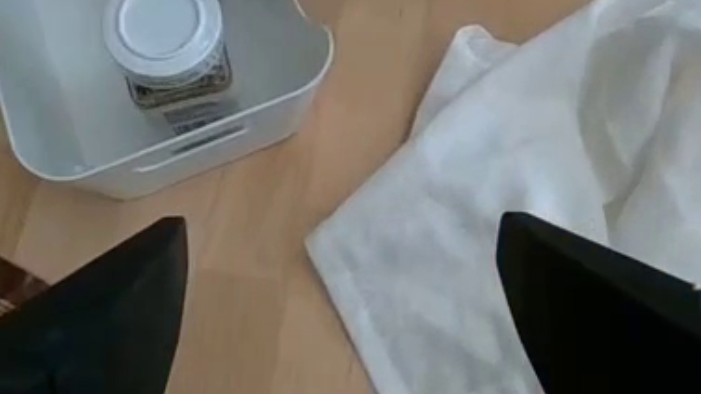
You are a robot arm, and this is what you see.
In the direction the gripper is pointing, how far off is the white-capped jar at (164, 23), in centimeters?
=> 12.8 cm.
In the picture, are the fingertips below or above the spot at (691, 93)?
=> The fingertips appear below the spot at (691, 93) in the picture.
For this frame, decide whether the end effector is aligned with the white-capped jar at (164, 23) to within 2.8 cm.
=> No
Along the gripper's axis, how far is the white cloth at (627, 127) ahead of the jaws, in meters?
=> 0.181 m along the approach axis.
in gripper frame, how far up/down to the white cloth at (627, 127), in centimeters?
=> Go 4.0 cm down.
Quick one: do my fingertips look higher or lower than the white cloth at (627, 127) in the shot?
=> The fingertips are lower in the shot.
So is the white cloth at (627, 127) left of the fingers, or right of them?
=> Right, as far as I can tell.
